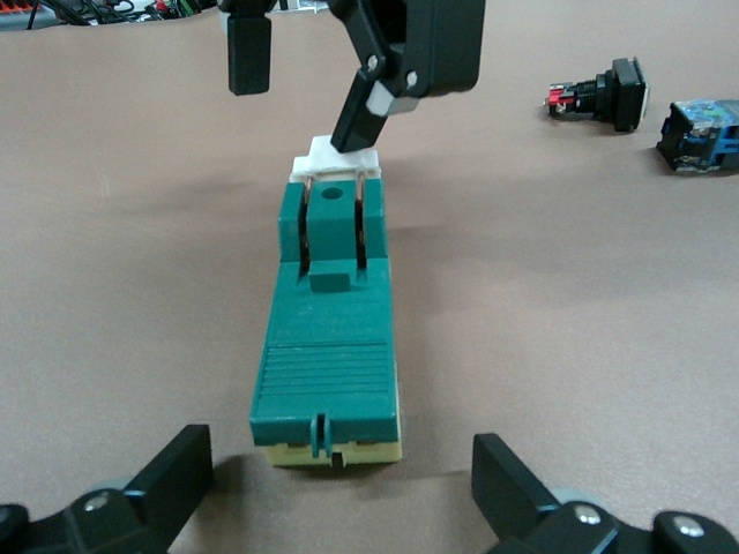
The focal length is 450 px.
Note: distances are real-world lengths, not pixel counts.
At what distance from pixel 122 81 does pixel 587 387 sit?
486mm

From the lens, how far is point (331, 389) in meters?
0.134

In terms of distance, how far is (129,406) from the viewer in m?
0.167

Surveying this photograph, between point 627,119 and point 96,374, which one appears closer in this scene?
point 96,374

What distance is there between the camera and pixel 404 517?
0.440 ft

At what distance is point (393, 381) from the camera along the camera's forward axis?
134 millimetres

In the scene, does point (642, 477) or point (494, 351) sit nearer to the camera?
point (642, 477)

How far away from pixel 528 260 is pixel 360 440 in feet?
0.423

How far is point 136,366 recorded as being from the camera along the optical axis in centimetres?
18.1

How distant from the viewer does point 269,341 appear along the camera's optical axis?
0.148 metres

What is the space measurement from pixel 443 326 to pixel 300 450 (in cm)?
8.0

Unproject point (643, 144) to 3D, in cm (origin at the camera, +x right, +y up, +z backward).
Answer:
(18.0, 9.1, -29.6)

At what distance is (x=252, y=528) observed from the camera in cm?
13.4

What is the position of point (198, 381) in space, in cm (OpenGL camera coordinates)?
(-6.8, -3.9, -17.4)

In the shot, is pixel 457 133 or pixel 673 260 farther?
pixel 457 133

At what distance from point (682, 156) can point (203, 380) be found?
29.0 centimetres

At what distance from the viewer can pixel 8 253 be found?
0.788 ft
